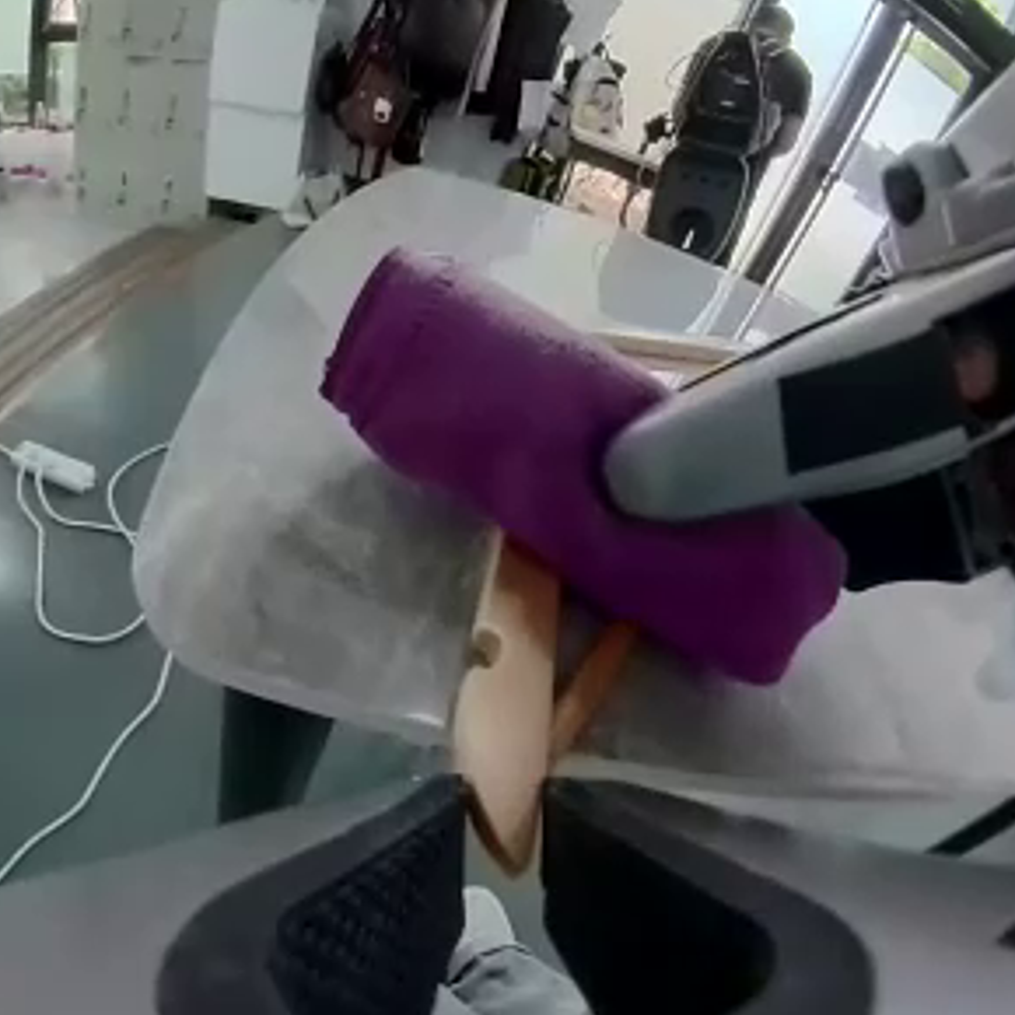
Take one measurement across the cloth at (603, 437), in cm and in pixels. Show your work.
Real size ≈ 5.4 cm
Edges: (523, 550), (649, 374)
Apparent size = √((649 − 523)² + (550 − 374)²) = 216 px
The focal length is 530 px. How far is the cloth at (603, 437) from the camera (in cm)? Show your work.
Distance = focal length × real size ÷ apparent size = 530 × 5.4 ÷ 216 = 13.2 cm
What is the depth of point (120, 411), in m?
1.114
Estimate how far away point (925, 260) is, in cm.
11.7
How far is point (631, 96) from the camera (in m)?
2.539
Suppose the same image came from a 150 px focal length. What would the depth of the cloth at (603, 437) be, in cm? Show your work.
Distance = focal length × real size ÷ apparent size = 150 × 5.4 ÷ 216 = 3.8 cm
